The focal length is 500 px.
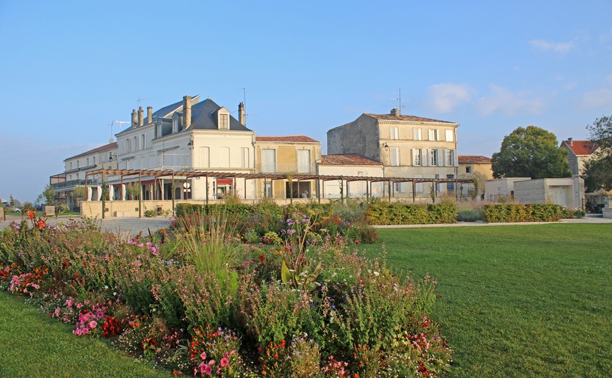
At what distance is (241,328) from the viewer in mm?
3959

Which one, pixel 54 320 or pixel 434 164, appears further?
pixel 434 164

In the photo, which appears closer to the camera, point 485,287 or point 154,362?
point 154,362

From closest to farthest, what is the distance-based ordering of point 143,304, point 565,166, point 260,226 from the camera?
point 143,304
point 260,226
point 565,166

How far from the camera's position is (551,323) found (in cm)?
460

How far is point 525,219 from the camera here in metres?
21.2

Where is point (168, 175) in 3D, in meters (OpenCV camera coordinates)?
(-7.86, -0.80, 28.80)

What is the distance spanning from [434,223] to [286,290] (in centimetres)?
1621

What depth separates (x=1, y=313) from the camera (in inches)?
208

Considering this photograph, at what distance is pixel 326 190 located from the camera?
143 feet

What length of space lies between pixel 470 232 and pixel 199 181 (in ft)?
91.4

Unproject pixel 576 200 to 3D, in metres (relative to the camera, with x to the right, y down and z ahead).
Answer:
(18.40, 0.81, 34.34)

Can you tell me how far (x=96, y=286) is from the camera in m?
5.34

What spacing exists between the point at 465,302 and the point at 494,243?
6.77 m

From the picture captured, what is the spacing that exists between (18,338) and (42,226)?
3.93 meters

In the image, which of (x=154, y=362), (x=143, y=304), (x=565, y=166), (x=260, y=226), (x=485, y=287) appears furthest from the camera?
(x=565, y=166)

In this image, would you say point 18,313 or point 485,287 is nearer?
point 18,313

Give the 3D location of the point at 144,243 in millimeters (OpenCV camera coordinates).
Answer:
(-2068, 692, 6461)

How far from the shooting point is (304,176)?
32.0 meters

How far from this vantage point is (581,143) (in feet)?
202

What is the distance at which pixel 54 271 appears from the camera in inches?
233

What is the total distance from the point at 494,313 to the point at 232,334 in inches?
106

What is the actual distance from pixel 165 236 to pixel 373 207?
11.8 metres
